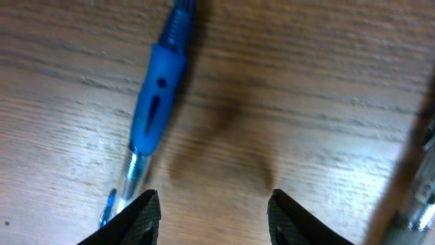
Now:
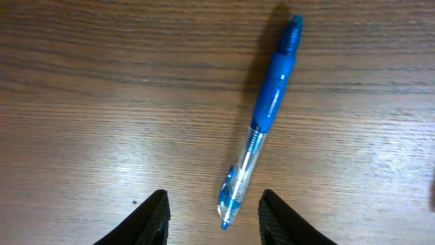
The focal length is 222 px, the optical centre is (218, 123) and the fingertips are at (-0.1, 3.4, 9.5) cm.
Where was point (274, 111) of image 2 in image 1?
[158, 130]
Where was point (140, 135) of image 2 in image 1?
out of view
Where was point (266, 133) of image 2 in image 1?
[151, 157]
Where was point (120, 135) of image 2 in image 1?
out of view
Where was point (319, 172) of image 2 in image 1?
[228, 213]
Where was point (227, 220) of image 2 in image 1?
out of view
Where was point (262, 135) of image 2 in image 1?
[144, 158]
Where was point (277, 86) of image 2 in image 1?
[158, 93]
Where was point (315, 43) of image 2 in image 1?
[222, 42]
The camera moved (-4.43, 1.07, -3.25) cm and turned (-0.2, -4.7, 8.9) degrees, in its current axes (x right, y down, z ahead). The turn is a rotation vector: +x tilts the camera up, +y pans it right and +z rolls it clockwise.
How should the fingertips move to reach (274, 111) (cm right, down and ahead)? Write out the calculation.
In image 1: (158, 130)
Lens distortion: small
Corrected for the turn = (158, 130) rotated by (0.2, 4.7, -8.9) degrees = (179, 137)
Disparity in x = 179 - 274 = -95 px
Pixels from centre = 179 - 218 = -39 px
Depth = (focal length * move right - pixels from centre * move ahead) / disparity = (222 * (-4.43) - (-39) * (-3.25)) / (-95) = (-983.46 - 126.75) / (-95) = -1110.21 / (-95) = 11.7 cm
Right of the camera = (x - centre x) * depth / focal length = (274 - 218) * 11.7 / 222 = 3.0 cm
Down from the camera = (y - centre y) * depth / focal length = (111 - 123) * 11.7 / 222 = -0.6 cm
Offset = (right, down, depth) - fingertips = (3.0, -0.6, 11.7) - (-0.1, 3.4, 9.5) = (3.1, -4.0, 2.2) cm
Would the fingertips close on that exact spot? no
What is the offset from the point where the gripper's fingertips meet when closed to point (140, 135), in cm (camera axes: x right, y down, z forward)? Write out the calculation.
In image 1: out of view, so can't triangulate
Depth ~ 14.1 cm
Right of the camera = (x - centre x) * depth / focal length = (140 - 218) * 14.1 / 222 = -5.0 cm
Down from the camera = (y - centre y) * depth / focal length = (135 - 123) * 14.1 / 222 = 0.8 cm
Offset = (right, down, depth) - fingertips = (-5.0, 0.8, 14.1) - (-0.1, 3.4, 9.5) = (-4.9, -2.6, 4.6) cm
Would the fingertips close on that exact spot? no
